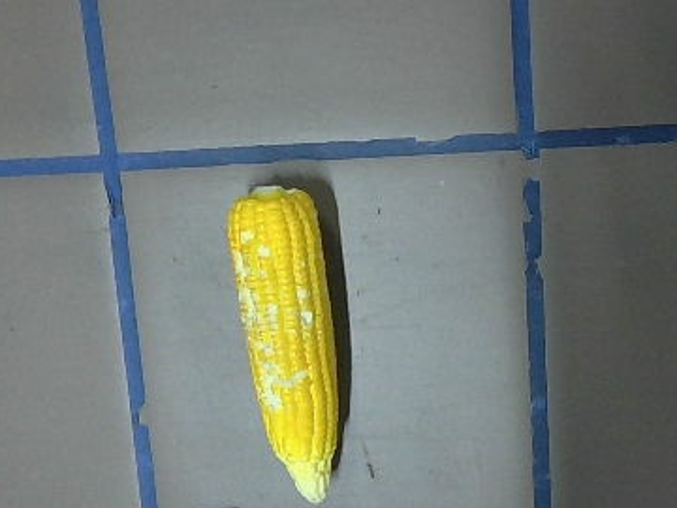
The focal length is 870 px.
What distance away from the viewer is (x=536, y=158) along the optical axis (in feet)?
1.563

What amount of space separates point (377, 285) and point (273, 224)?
8.0cm

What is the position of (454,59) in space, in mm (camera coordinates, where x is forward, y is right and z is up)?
(472, 63, 107)

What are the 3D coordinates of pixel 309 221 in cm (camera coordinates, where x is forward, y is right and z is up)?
(47.1, -1.5, 1.8)

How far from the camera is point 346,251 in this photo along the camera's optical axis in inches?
19.90

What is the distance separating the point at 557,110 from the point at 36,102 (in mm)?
294

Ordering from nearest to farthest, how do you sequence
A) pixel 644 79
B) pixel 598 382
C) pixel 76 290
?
pixel 644 79 → pixel 598 382 → pixel 76 290

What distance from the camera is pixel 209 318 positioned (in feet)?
1.729

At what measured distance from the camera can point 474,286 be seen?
1.634 feet

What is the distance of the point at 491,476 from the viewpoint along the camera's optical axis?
52.2 centimetres

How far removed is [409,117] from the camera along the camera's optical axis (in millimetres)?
483

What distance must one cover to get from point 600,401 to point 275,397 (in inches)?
7.39

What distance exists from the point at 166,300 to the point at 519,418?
219mm

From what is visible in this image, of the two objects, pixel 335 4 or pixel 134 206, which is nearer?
pixel 335 4

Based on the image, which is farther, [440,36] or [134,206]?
[134,206]

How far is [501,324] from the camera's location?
501 mm

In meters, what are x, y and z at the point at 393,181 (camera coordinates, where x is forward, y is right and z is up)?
(0.492, 0.031, 0.041)

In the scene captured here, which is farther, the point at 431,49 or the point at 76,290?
the point at 76,290

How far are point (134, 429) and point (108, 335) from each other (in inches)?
2.38

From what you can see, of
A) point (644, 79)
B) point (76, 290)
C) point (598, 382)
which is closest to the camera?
point (644, 79)

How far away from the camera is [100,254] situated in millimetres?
528

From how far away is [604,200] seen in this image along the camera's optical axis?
47.6cm

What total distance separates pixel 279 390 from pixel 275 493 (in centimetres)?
9.6
